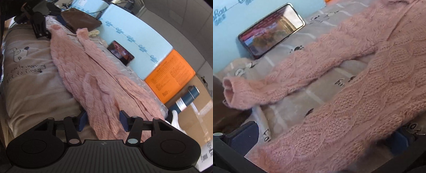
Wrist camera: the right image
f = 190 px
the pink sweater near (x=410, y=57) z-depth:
17.6 cm
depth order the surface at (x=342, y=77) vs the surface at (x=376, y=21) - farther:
The surface at (x=376, y=21)
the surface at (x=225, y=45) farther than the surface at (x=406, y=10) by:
13.3 cm
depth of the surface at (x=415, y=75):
15.4 cm
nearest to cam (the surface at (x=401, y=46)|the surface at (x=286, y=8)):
The surface at (x=401, y=46)
